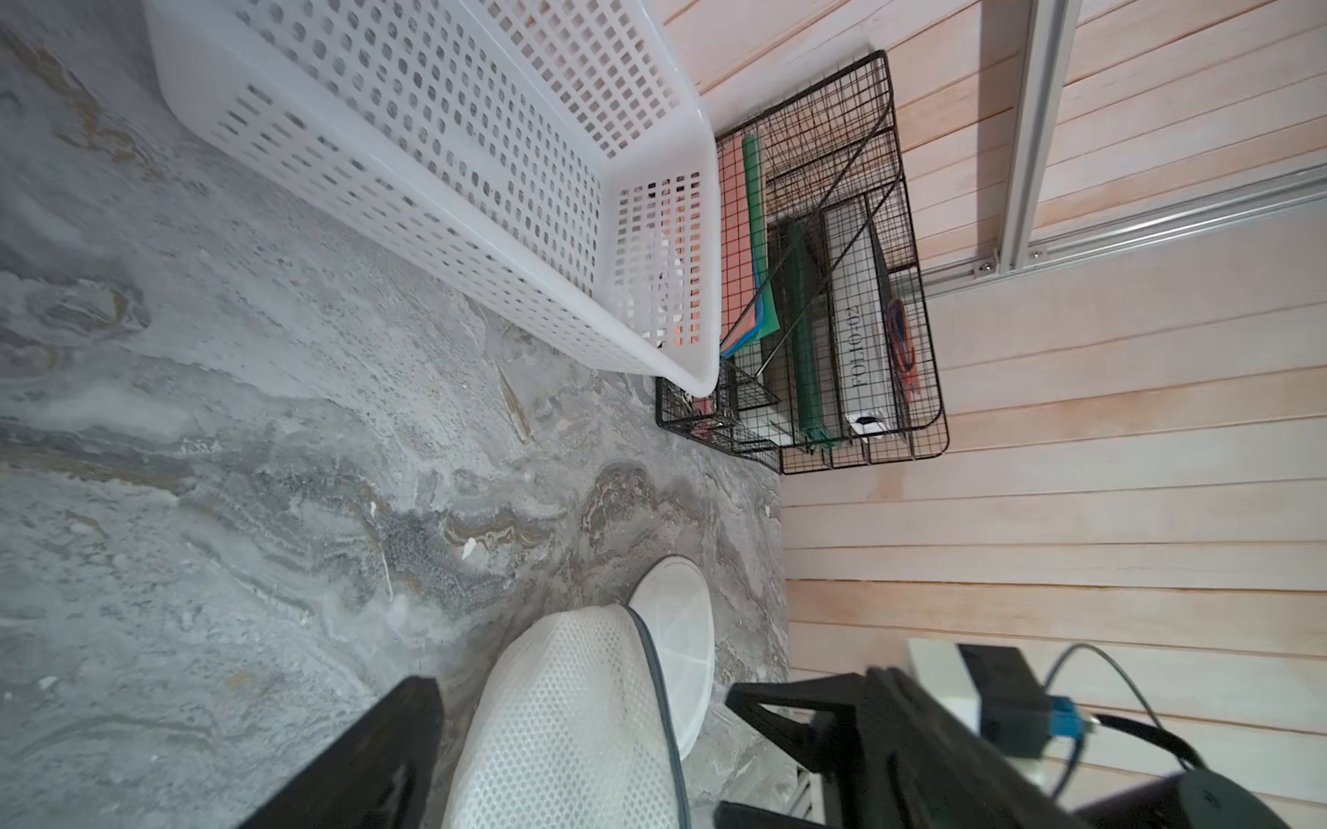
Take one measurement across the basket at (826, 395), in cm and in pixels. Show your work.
Actual span ≈ 51.6 cm
Opposite edges: (751, 119), (809, 471)
Span in the image = sqrt((809 - 751)^2 + (471 - 119)^2) = 357 px
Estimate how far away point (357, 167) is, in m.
0.172
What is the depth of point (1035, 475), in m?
0.671
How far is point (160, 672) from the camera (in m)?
0.169
